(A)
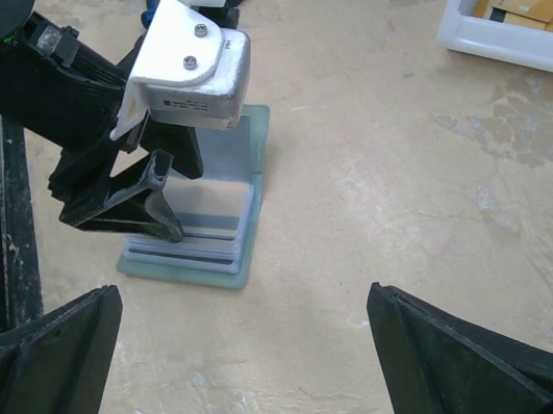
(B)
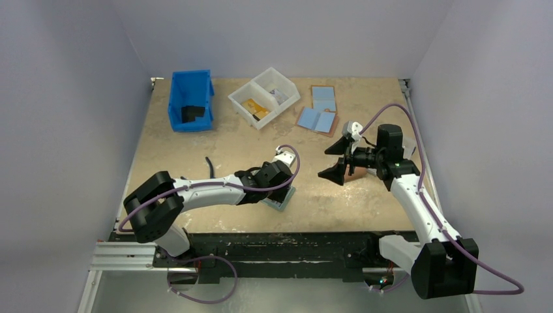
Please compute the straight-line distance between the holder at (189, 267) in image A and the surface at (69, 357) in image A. around 24.2 cm
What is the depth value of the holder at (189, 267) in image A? around 34.5 cm
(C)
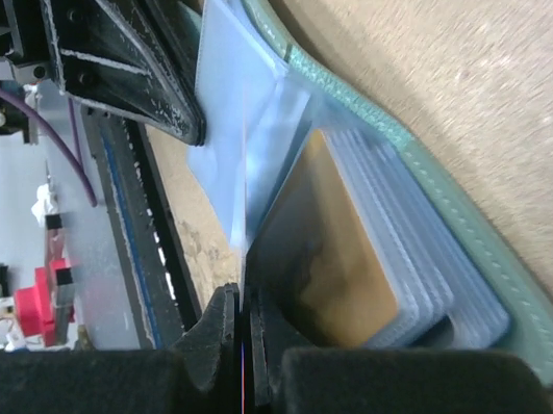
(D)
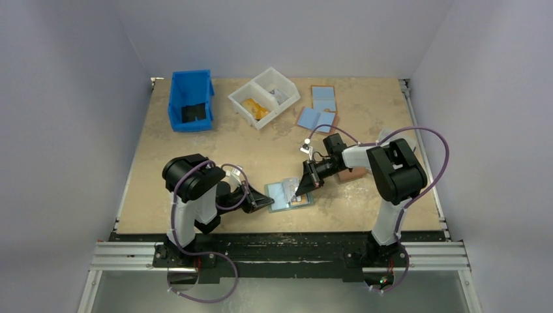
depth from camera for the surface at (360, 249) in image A around 35.2 cm
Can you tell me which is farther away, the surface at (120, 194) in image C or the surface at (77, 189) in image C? the surface at (77, 189) in image C
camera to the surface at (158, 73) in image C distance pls around 19.2 cm
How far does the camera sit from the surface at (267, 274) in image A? around 34.9 cm
